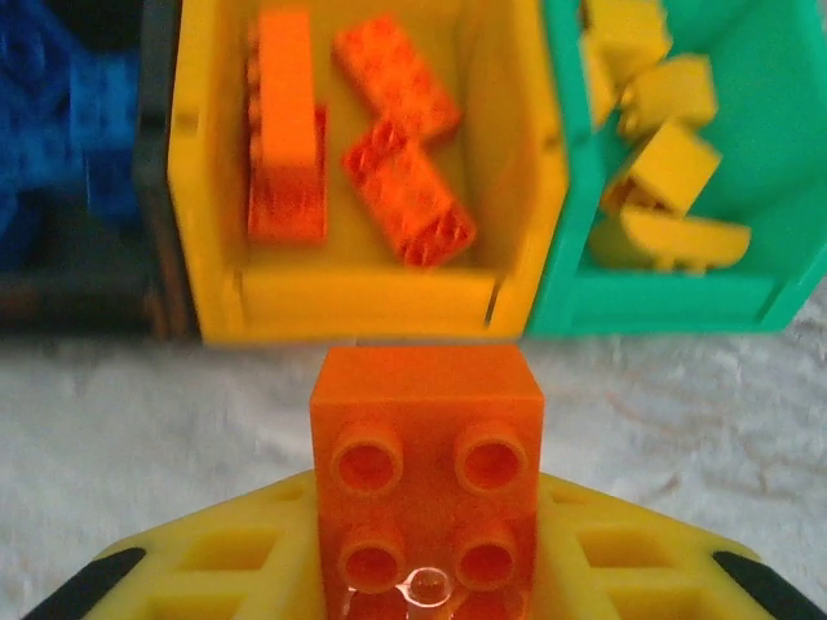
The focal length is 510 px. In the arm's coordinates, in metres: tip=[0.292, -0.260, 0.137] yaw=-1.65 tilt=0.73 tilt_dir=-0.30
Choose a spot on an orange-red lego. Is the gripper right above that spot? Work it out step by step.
Orange-red lego: at (427, 478)
Where the gripper would land: (426, 501)
Error right in the picture ≈ -0.004 m
Error up in the picture ≈ 0.006 m
Picture right, in the arm's axes = (cos(yaw), sin(yaw)) = (cos(-1.65), sin(-1.65)) = (-0.079, -0.997)
Picture up, in the arm's axes = (-sin(yaw), cos(yaw)) = (0.997, -0.079)
Move = error right × picture right + error up × picture up = -0.004 × (-0.079, -0.997) + 0.006 × (0.997, -0.079) = (0.006, 0.004) m
New position = tip + move = (0.292, -0.260) + (0.006, 0.004) = (0.298, -0.256) m
Length of the move = √(0.006² + 0.004²) = 0.007 m
Lined up (within 0.02 m)? 0.007 < 0.02, so yes
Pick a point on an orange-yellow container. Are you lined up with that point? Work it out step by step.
Orange-yellow container: at (362, 304)
Where the gripper would land: (426, 501)
Error right in the picture ≈ -0.008 m
Error up in the picture ≈ 0.060 m
Picture right, in the arm's axes = (cos(yaw), sin(yaw)) = (cos(-1.65), sin(-1.65)) = (-0.079, -0.997)
Picture up, in the arm's axes = (-sin(yaw), cos(yaw)) = (0.997, -0.079)
Move = error right × picture right + error up × picture up = -0.008 × (-0.079, -0.997) + 0.060 × (0.997, -0.079) = (0.060, 0.003) m
New position = tip + move = (0.292, -0.260) + (0.060, 0.003) = (0.352, -0.257) m
Length of the move = √(0.060² + 0.003²) = 0.060 m
Lined up (within 0.02 m)? 0.060 ≥ 0.02, so no
